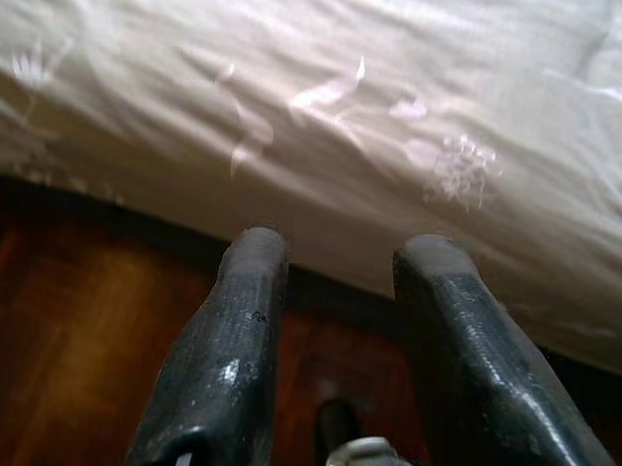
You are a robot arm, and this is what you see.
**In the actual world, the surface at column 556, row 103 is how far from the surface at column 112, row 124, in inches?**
12.8 in.

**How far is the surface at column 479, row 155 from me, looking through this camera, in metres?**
0.268 m.

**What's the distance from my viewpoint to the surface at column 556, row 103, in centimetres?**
28.0 cm.

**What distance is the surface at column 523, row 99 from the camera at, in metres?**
0.280 m.

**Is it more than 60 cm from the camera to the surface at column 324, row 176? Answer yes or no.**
No.

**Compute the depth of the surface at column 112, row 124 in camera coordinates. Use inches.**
11.5 in.

